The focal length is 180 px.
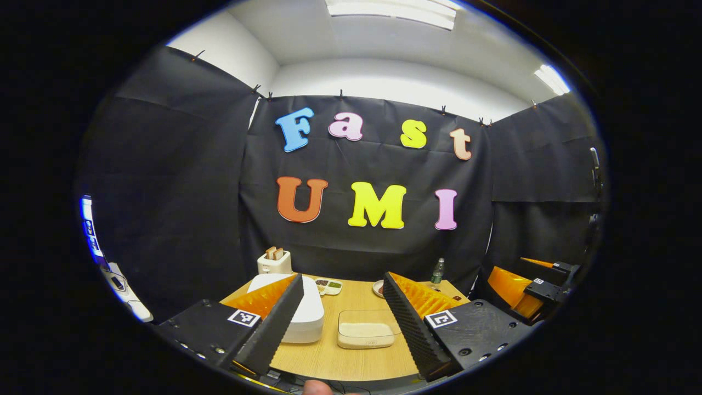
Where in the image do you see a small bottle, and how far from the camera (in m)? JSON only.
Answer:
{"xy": [437, 271], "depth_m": 0.747}

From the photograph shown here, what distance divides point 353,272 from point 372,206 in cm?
47.1

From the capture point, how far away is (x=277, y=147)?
3.285 feet

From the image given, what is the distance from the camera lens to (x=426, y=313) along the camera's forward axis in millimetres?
75

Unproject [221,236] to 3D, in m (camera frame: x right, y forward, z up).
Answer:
(-0.741, 0.779, -0.232)

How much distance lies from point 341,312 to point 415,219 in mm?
712

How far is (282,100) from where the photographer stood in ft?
3.268

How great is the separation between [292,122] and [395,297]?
1.183 metres

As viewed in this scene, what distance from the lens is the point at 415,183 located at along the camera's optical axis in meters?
1.002

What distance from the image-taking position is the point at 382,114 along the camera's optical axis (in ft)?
3.258

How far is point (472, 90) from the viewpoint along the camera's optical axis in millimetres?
948

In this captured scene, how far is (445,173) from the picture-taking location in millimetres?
944

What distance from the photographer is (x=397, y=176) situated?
101.0 cm

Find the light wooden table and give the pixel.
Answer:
[351,360]

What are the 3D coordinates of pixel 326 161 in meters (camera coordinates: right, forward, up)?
(-0.147, 1.016, 0.267)

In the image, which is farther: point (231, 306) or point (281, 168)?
point (281, 168)

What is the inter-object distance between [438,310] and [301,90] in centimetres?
150.6

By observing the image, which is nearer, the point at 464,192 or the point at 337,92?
the point at 464,192
